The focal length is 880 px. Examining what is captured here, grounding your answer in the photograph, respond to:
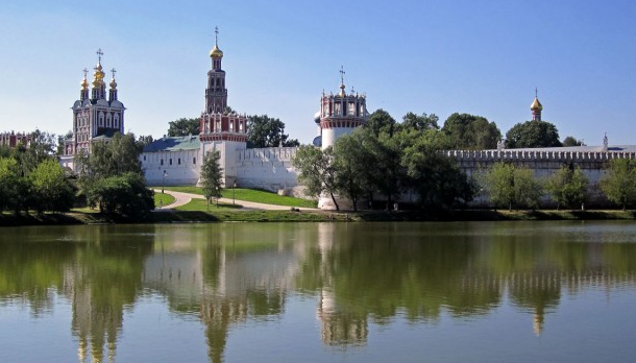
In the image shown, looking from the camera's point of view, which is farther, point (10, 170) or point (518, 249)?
point (10, 170)

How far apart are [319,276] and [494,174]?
41.6m

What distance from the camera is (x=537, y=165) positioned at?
67.2 metres

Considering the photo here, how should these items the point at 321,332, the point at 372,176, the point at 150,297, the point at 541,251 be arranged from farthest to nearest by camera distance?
1. the point at 372,176
2. the point at 541,251
3. the point at 150,297
4. the point at 321,332

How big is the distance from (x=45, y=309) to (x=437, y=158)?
45.4 meters

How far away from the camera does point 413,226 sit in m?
48.5

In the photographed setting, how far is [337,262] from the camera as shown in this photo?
1004 inches

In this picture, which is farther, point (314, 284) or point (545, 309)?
point (314, 284)

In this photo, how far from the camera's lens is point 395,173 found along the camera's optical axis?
60279 mm

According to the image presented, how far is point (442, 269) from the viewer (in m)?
22.9

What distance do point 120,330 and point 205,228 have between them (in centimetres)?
3332

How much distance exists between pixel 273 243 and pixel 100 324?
793 inches

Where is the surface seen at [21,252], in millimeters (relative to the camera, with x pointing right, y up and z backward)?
(-9847, -2370, -28920)

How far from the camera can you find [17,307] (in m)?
16.5

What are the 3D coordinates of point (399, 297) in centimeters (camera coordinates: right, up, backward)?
(161, -229, -1735)

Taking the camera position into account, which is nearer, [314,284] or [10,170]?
[314,284]

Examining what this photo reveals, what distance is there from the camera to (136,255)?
92.7 feet

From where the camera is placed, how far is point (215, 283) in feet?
66.7

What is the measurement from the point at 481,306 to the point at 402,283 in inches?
142

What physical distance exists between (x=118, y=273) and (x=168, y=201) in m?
44.6

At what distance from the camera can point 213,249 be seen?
1222 inches

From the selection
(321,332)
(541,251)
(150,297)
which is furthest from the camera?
(541,251)

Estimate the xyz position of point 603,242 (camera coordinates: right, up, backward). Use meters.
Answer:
(10.92, -2.34, -33.90)
